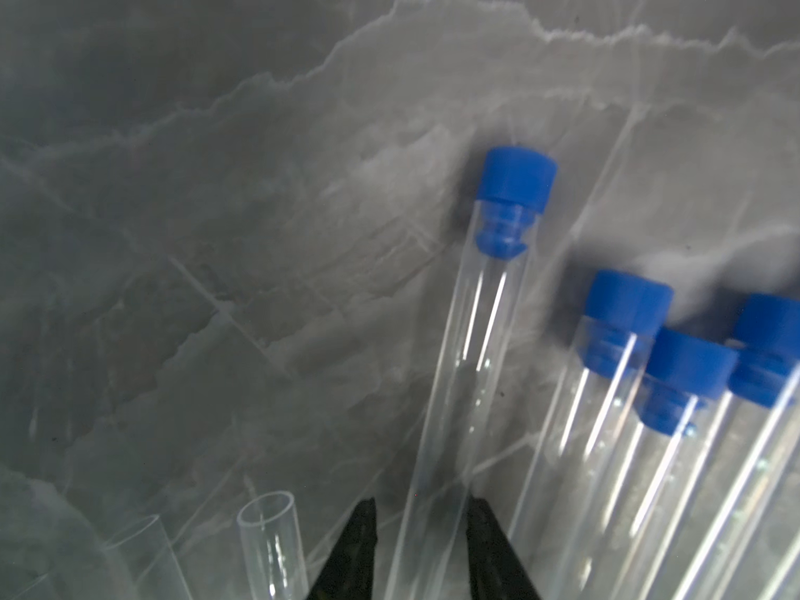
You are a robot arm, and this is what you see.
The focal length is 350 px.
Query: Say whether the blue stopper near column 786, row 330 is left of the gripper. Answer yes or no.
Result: No
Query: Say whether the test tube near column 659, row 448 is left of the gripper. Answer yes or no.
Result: No
